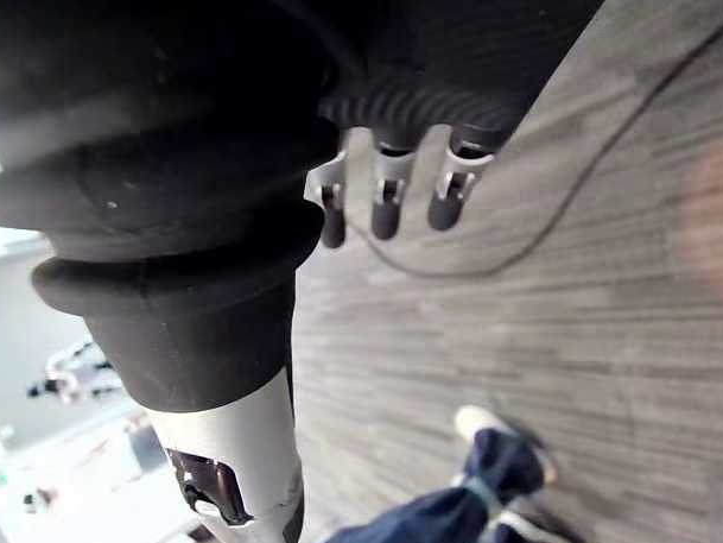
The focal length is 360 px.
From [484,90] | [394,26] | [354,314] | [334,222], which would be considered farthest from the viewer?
[354,314]

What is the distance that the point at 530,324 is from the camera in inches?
28.73

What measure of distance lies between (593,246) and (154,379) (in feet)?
2.251

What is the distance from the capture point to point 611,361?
2.082 ft

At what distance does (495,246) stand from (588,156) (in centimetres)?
22.9

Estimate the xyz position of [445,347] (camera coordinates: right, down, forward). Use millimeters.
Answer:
(220, 199, 926)

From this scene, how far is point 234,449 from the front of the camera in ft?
0.243

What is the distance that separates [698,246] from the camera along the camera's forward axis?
49.6 centimetres

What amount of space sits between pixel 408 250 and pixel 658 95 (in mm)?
545

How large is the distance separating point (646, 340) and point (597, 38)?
18.37 inches

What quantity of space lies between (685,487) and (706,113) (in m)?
0.612

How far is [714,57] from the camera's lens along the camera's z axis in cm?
42.6

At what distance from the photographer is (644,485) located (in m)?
0.653

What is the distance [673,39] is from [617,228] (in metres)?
0.254

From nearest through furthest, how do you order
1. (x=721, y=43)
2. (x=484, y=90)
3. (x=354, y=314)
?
(x=484, y=90) → (x=721, y=43) → (x=354, y=314)

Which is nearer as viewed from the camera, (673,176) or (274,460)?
(274,460)

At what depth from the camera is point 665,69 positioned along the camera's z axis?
0.463 metres

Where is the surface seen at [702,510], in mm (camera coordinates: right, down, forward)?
(593, 415, 593)

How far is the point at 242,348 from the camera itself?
0.066 m

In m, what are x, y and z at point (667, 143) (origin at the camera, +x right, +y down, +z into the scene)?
(0.416, -0.174, 0.487)

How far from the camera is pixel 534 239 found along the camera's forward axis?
0.670 metres

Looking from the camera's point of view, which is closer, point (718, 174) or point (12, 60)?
point (12, 60)
